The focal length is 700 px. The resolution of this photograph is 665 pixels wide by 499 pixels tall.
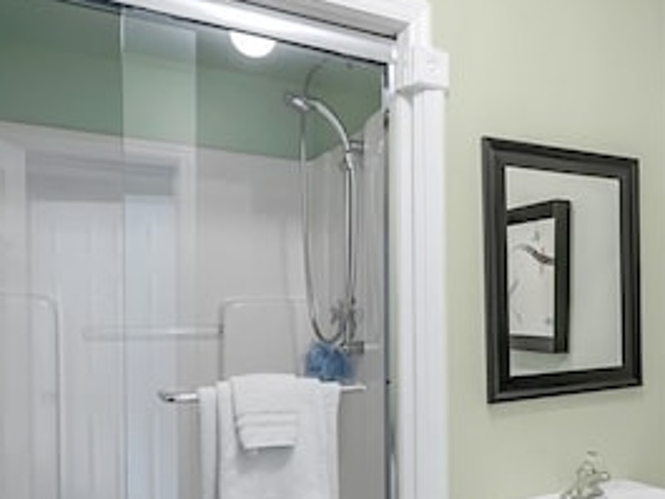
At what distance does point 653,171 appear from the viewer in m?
2.11

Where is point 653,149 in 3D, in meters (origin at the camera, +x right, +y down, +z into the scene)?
(1.02, -0.33, 2.11)

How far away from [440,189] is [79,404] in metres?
1.00

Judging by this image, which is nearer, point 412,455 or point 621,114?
point 412,455

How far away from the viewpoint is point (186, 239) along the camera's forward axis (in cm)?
179

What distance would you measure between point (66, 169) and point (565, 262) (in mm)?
1276

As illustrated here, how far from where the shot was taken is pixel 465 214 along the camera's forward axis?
187 cm

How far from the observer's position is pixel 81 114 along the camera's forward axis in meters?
1.83

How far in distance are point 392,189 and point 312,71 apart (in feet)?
1.14

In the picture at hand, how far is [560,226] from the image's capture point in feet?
6.43

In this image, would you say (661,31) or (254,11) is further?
(661,31)

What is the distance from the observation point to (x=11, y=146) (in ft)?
6.09

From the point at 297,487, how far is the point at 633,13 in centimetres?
172

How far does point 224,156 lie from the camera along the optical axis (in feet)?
5.98

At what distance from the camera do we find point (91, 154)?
1.82m

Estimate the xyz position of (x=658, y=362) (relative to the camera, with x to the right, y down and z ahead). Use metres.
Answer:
(1.04, 0.35, 2.05)

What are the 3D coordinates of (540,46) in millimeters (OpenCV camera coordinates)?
(601, -582, 1993)

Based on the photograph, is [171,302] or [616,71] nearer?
[171,302]

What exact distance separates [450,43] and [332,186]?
493 millimetres

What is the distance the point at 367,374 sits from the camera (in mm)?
1841

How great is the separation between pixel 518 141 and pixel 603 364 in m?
0.71
